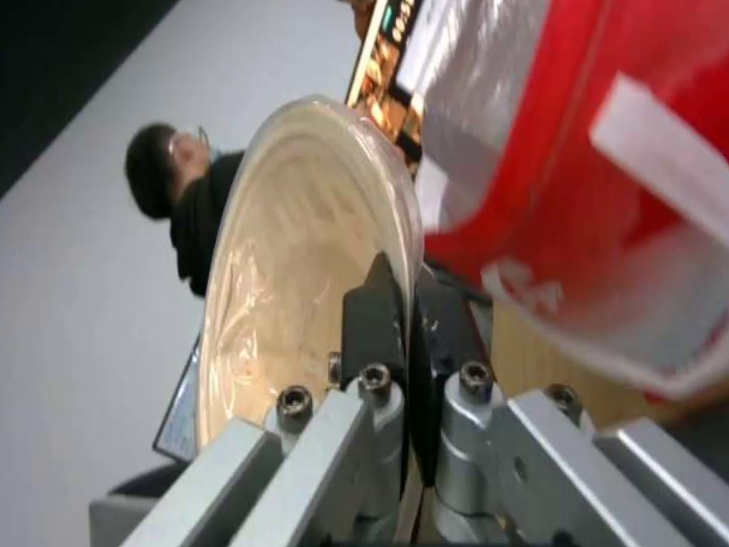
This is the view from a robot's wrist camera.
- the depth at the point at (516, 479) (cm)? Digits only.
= 8.2
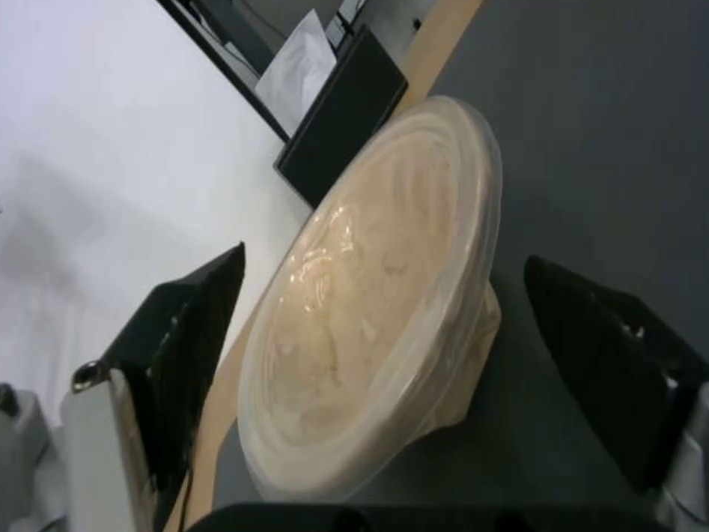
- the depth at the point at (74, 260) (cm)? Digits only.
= 58.1
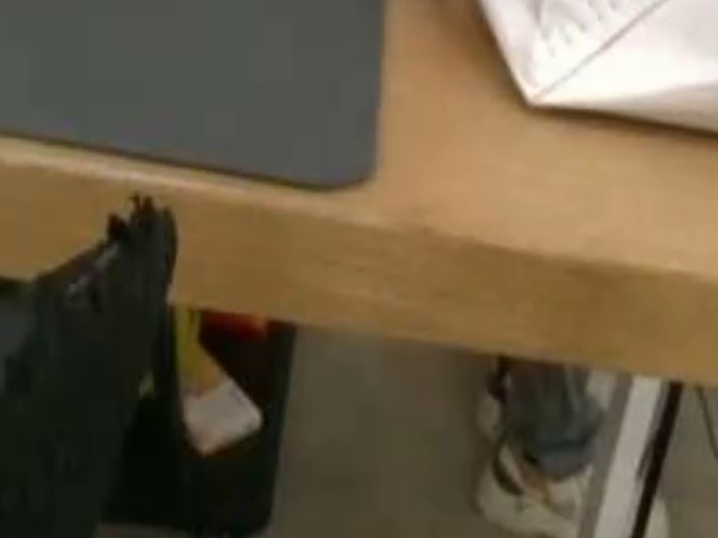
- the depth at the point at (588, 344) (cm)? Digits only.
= 19.3
